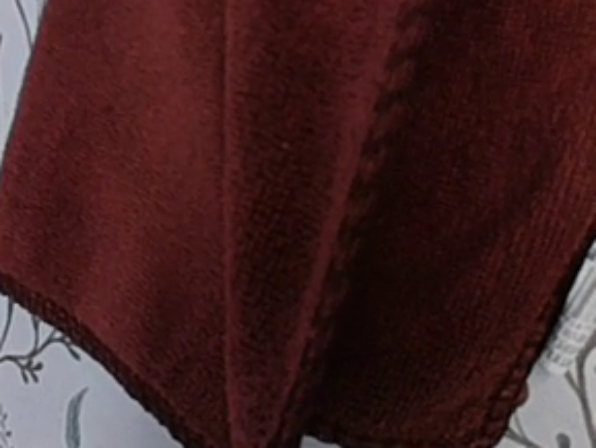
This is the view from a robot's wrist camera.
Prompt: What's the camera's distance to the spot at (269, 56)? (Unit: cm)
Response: approximately 12.6 cm

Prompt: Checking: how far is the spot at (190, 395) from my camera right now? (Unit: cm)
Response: approximately 15.0 cm

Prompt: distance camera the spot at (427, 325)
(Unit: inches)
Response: approximately 4.8 in

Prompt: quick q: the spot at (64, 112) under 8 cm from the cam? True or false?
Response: false

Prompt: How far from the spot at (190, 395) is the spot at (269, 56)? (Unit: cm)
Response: approximately 7.5 cm

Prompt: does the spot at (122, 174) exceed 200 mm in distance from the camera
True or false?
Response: false

